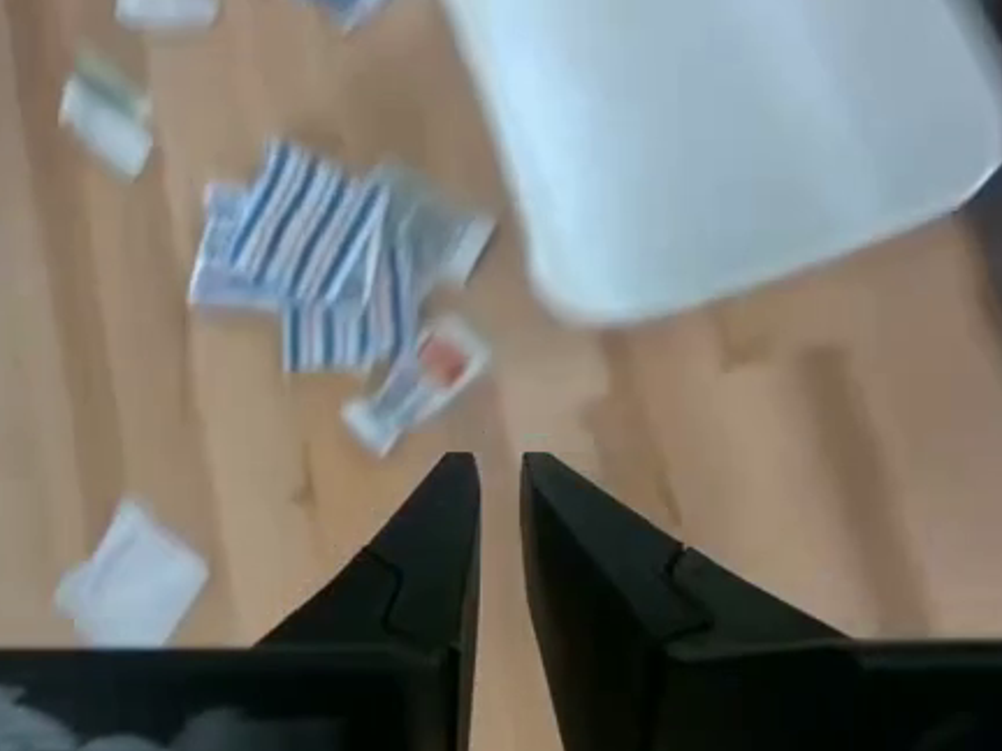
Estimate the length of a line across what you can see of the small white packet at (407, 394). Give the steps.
True size ≈ 6.6 cm
Edges: (360, 441), (473, 331)
Size in pixels = √((473 − 360)² + (441 − 331)²) = 158 px
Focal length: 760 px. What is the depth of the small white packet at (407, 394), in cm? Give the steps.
Distance = focal length × true size ÷ size in pixels = 760 × 6.6 ÷ 158 = 31.7 cm
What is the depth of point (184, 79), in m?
0.37
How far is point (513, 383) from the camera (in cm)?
30.8
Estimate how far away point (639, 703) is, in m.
0.07
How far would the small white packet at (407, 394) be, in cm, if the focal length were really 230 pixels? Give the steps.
Distance = focal length × true size ÷ size in pixels = 230 × 6.6 ÷ 158 = 9.6 cm
